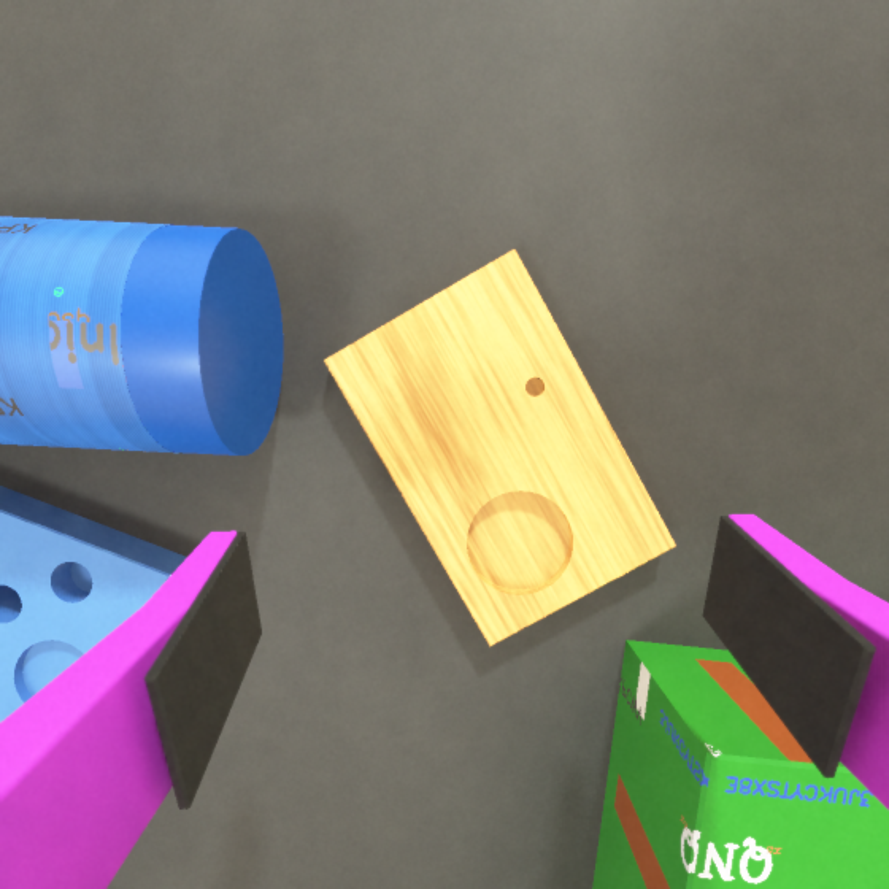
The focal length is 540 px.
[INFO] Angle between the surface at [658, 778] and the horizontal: 90 deg
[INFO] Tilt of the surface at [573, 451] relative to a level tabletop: 0 deg
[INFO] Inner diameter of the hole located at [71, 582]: 0.5 inches
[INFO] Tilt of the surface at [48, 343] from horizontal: 8 deg
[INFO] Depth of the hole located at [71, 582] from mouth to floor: 0.3 inches
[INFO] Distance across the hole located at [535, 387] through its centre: 0.2 inches
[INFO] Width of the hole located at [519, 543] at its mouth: 1.2 inches
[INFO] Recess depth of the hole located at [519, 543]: 0.2 inches
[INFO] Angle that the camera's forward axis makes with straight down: 5 deg
